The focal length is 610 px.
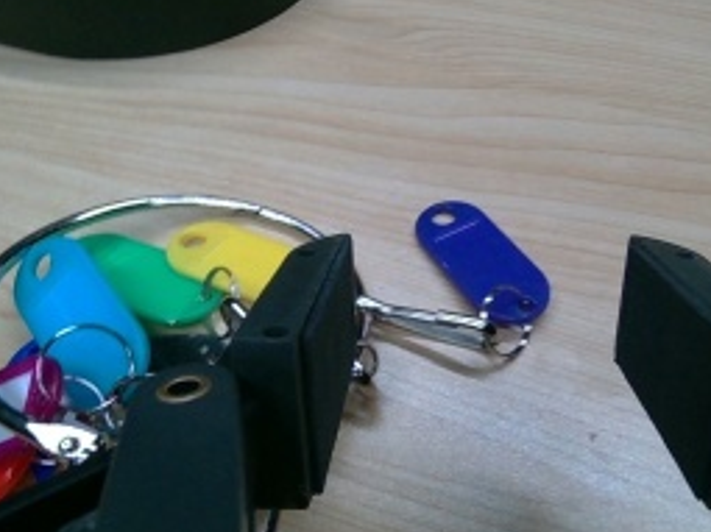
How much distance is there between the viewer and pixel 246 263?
0.16 meters

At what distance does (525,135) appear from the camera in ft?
0.65

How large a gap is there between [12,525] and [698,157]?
201 millimetres

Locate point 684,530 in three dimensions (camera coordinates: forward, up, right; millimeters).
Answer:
(120, -56, 70)

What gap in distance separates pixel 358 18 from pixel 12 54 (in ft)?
0.42

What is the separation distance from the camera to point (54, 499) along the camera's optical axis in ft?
0.23

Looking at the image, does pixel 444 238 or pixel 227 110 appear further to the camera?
pixel 227 110

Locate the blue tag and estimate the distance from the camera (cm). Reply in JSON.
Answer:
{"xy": [483, 260], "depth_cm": 16.0}

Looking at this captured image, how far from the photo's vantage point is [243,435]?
64 millimetres

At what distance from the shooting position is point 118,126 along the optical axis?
0.21 metres

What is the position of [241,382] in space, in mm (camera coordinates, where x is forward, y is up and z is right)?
(74, -14, -13)

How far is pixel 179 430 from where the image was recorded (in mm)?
64

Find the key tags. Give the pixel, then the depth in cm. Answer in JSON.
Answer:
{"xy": [112, 299], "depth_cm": 14.3}

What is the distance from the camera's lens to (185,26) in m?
0.23

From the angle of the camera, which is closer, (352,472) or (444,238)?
(352,472)

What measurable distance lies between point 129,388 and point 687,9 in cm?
25.6

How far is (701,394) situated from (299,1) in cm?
23.2

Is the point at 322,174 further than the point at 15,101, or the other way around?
the point at 15,101

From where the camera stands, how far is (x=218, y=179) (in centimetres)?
19.4
